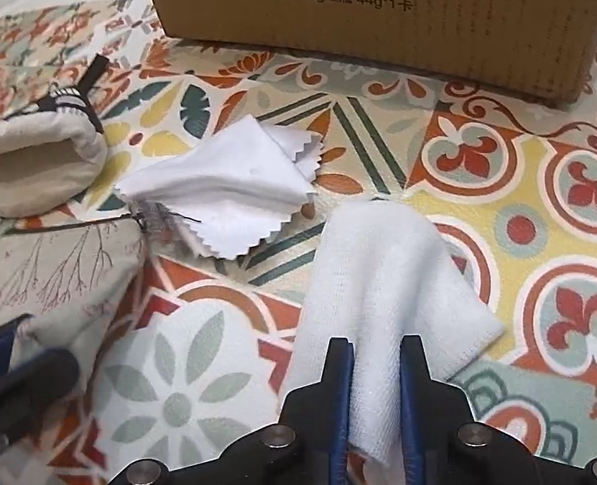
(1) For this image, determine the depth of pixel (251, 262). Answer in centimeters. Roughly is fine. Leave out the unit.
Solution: 16
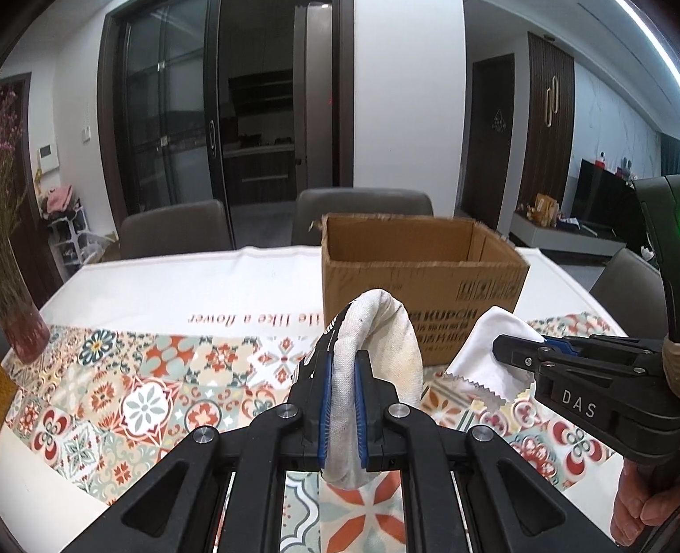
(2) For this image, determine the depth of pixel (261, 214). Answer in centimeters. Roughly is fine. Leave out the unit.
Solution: 316
